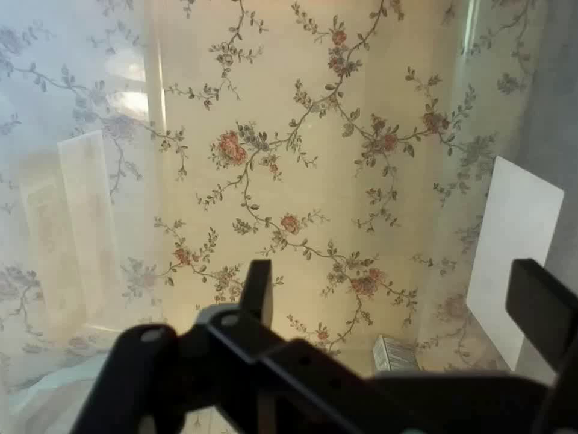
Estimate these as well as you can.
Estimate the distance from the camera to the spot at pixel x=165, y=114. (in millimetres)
484
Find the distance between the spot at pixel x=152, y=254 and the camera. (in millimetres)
538
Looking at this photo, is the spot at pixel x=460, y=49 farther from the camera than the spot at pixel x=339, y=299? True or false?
false
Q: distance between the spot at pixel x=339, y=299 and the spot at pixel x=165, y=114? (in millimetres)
297
